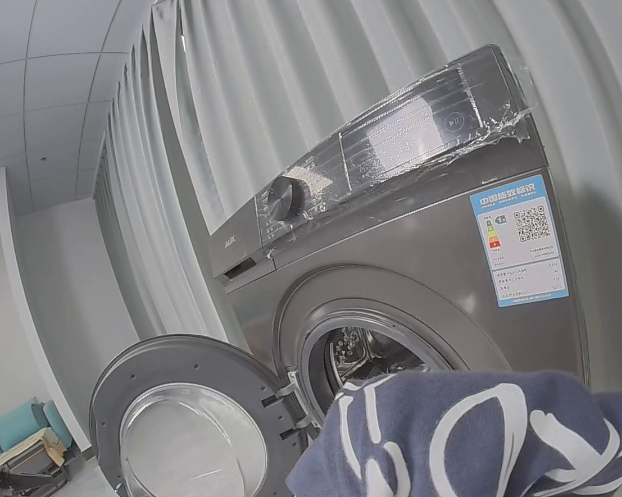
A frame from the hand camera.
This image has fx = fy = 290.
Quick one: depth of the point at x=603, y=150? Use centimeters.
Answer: 46.3 cm.
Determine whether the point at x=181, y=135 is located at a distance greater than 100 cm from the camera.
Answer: Yes.
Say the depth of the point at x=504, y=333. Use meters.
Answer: I'd say 0.234 m.
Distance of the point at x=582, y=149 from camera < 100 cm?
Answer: Yes.
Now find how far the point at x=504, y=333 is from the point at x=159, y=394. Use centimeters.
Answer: Around 57.1 cm, point to point.
